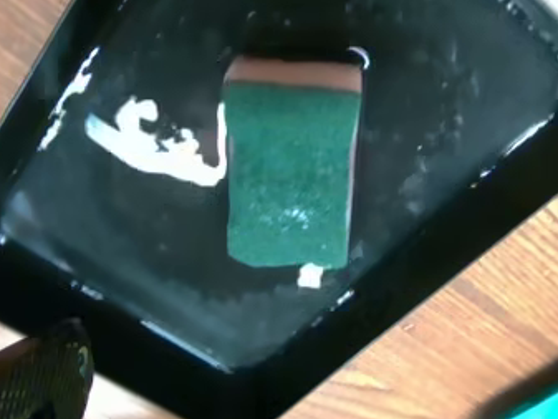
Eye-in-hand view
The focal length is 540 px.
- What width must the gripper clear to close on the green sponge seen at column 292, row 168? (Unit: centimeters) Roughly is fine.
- 5 centimeters
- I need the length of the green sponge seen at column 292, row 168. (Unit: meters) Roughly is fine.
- 0.09 meters
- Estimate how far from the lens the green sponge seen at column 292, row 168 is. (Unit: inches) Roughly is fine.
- 9 inches
